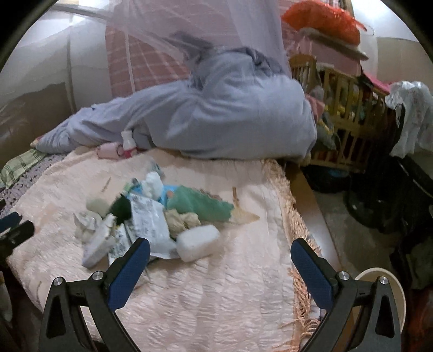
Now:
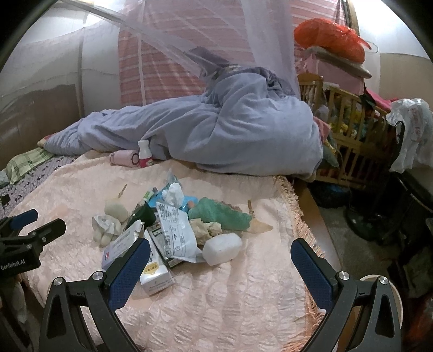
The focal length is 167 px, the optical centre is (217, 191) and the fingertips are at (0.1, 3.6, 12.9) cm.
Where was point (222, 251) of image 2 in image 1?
[196, 246]
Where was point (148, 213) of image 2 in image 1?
[125, 206]
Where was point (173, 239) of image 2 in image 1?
[144, 233]
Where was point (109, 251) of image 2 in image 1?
[87, 248]
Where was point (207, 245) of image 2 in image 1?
[180, 239]
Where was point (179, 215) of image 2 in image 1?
[153, 206]
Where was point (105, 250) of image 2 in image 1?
[85, 247]
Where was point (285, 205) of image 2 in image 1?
[275, 192]
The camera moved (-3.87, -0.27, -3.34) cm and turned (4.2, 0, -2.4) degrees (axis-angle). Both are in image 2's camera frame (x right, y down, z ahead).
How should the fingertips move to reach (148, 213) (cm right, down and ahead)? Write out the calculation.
Match in image 1: (125, 206)
Lens distortion: too large to triangulate
Depth ≈ 31.2 cm
Right of the camera ≈ -13.8 cm
Down from the camera ≈ 4.3 cm
From the fingertips = (right, down, depth) − fingertips = (-13.8, 4.3, 31.2) − (0.1, 3.6, 12.9) = (-13.9, 0.7, 18.3) cm
Would closing now pinch that exact spot? no
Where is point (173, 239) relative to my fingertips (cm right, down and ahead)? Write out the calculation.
Match in image 1: (144, 233)
Lens distortion: too large to triangulate
Depth ≈ 24.4 cm
Right of the camera ≈ -6.8 cm
Down from the camera ≈ 7.3 cm
From the fingertips = (right, down, depth) − fingertips = (-6.8, 7.3, 24.4) − (0.1, 3.6, 12.9) = (-6.9, 3.7, 11.5) cm
Would closing now pinch that exact spot? no
